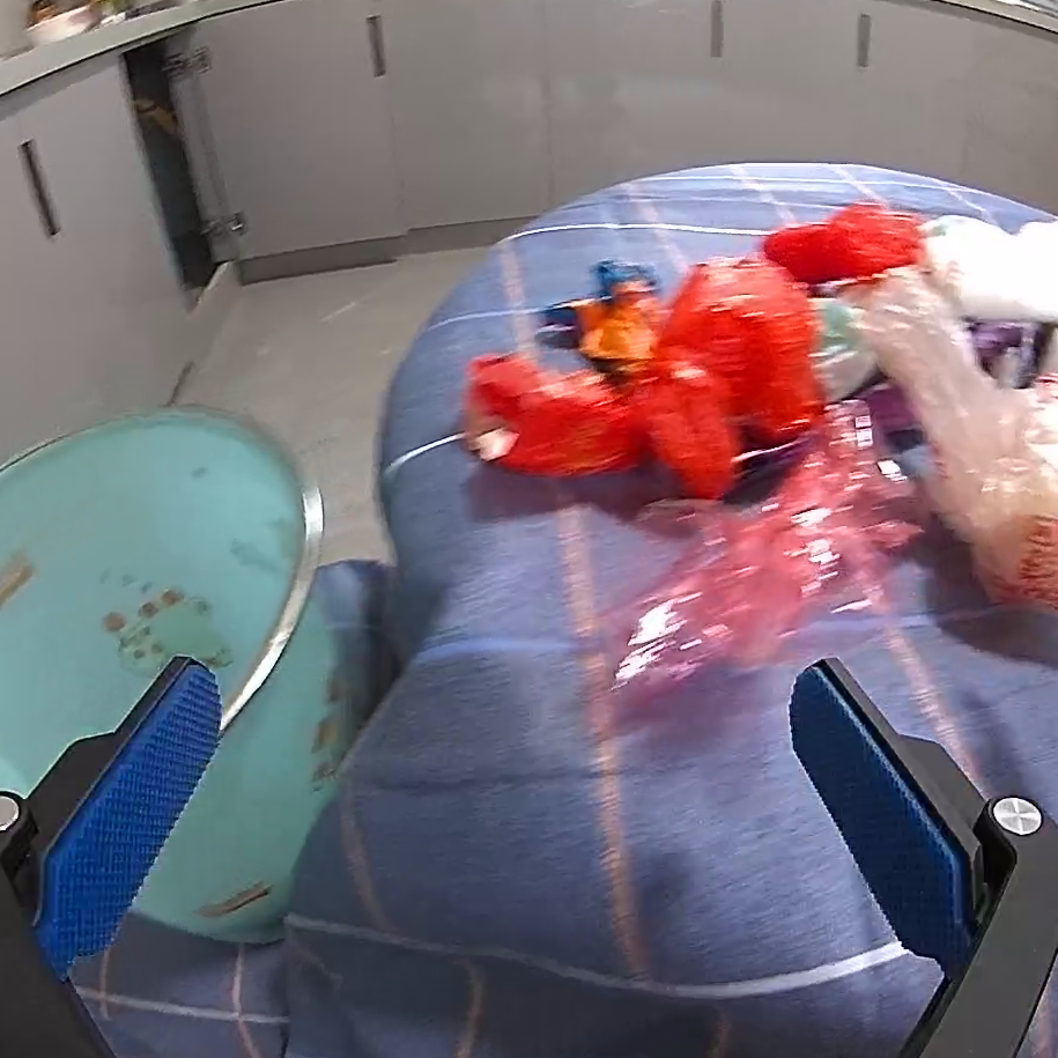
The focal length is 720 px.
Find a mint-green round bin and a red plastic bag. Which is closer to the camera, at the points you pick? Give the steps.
Mint-green round bin: at (132, 545), depth ≈ 35.4 cm
Red plastic bag: at (531, 420), depth ≈ 20.7 cm
Depths: 20.7 < 35.4
Closer: red plastic bag
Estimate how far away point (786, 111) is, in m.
1.59
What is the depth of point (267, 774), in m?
0.22
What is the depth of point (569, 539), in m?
0.20
